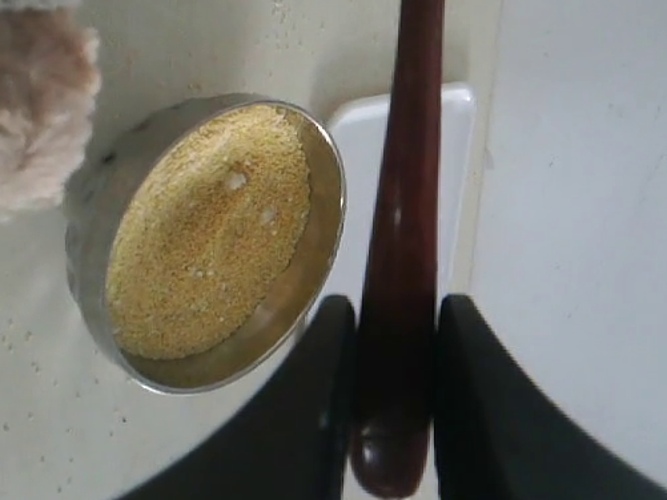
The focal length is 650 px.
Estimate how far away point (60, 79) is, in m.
0.138
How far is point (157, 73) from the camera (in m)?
0.313
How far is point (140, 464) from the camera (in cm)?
37.2
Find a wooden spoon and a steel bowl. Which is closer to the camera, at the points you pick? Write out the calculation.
Wooden spoon: at (392, 408), depth: about 10.4 cm
Steel bowl: at (101, 190), depth: about 25.8 cm
Depths: 10.4 < 25.8
Answer: wooden spoon
